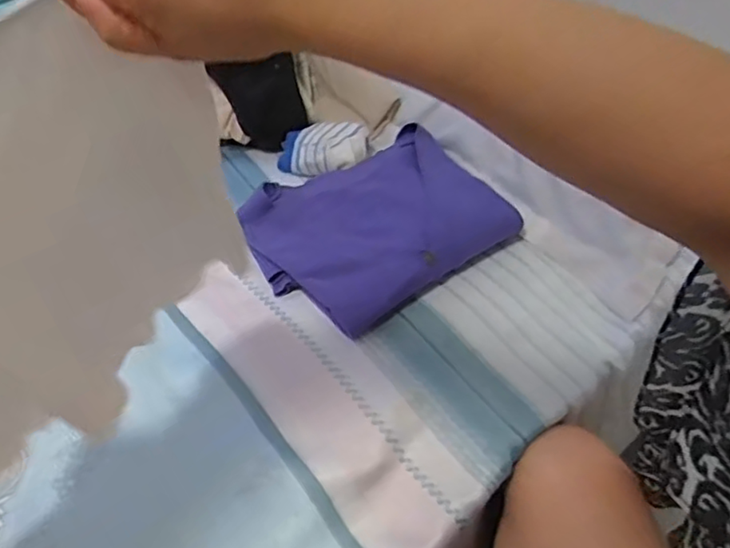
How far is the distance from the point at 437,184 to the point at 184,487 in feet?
1.231

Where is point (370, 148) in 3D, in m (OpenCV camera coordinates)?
(0.006, -0.154, 0.781)

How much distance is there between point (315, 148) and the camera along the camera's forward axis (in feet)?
2.429

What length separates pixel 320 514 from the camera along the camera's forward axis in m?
0.483

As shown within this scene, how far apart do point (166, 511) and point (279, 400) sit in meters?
0.123

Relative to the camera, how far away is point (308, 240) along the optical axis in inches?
25.22

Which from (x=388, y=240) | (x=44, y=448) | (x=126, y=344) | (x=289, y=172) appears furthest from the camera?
(x=289, y=172)

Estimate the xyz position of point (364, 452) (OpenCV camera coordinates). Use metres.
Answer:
(0.000, 0.145, 0.517)

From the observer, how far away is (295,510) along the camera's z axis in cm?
48.1

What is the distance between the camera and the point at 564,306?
0.608m

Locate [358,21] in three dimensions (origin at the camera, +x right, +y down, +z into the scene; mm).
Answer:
(-3, -103, 260)

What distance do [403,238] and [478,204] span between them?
3.15 inches

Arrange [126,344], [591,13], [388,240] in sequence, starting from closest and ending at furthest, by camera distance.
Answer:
[591,13], [126,344], [388,240]

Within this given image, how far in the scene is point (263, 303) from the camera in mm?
627

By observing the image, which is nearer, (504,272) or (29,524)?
(29,524)

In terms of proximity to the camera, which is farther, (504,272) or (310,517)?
(504,272)

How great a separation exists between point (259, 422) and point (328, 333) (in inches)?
4.16

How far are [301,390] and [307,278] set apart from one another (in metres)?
0.116

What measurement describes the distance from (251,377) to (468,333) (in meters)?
0.200

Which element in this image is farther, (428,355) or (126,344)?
(428,355)

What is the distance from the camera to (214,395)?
553 mm

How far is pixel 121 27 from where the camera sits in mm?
267

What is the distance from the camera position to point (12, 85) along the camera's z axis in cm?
28.5
